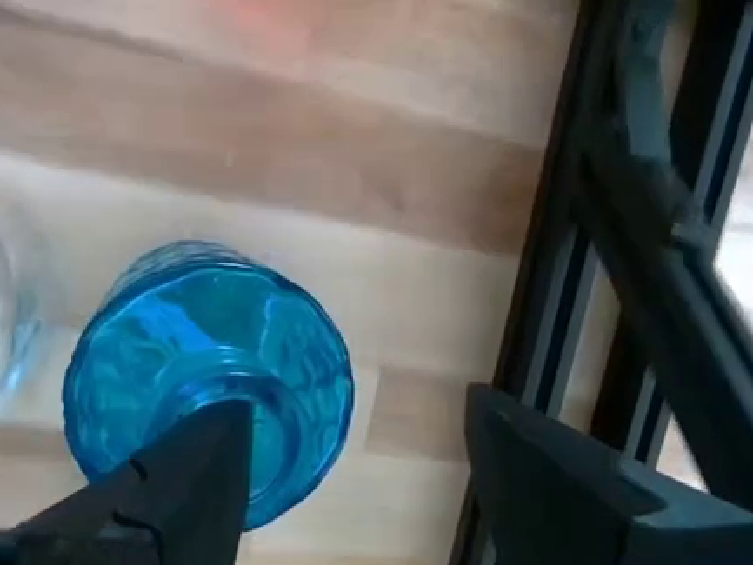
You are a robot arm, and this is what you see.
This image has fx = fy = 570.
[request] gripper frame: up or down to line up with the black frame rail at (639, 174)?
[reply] up
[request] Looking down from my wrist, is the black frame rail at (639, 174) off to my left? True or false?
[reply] False
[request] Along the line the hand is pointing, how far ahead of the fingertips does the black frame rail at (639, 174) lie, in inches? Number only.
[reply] 3.5
